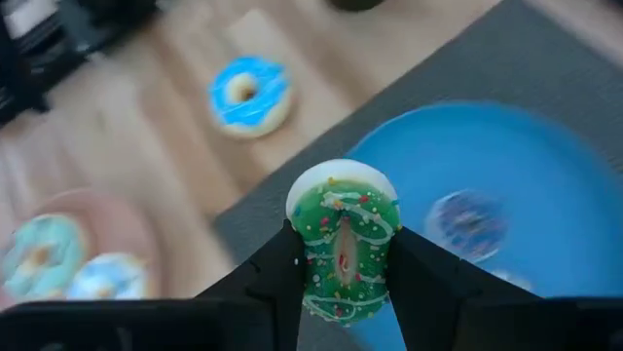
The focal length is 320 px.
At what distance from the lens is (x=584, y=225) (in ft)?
0.68

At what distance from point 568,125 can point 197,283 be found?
32.6 cm

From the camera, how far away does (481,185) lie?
23.5 centimetres

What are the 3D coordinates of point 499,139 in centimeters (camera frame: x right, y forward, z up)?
(13.8, 23.5, 3.0)

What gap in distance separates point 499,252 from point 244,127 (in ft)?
0.74

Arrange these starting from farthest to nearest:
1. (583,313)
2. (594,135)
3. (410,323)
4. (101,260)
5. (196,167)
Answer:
(196,167)
(101,260)
(594,135)
(410,323)
(583,313)

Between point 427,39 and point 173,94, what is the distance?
26.1 cm

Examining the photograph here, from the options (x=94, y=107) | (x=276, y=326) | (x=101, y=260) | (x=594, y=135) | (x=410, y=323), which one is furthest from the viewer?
(x=94, y=107)

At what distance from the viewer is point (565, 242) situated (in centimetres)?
21.1

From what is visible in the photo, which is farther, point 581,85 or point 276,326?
point 581,85

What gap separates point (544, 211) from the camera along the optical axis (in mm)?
220

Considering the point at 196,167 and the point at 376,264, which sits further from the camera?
the point at 196,167

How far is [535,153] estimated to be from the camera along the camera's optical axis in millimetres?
226

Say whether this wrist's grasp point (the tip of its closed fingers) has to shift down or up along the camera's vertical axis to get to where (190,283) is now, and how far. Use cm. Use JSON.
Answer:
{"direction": "down", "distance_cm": 7.1}

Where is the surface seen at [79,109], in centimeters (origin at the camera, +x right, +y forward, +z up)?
(-27.1, 36.3, 8.1)

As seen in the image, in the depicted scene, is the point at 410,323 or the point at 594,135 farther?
the point at 594,135

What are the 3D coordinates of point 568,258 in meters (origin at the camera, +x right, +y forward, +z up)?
(0.169, 0.209, -0.052)

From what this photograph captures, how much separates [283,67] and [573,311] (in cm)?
31.3

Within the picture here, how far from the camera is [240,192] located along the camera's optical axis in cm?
28.8

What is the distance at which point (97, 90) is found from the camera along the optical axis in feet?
1.20

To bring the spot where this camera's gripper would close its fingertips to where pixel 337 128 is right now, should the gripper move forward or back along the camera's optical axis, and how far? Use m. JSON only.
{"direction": "forward", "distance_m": 0.169}

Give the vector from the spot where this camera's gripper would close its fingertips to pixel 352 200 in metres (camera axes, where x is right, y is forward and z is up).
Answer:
(0.000, -0.019, 0.013)

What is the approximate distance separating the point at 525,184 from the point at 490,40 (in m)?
0.13

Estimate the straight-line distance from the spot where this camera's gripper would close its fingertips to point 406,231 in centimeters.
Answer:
2.2

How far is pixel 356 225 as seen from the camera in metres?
0.09

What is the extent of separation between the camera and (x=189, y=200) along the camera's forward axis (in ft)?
0.98
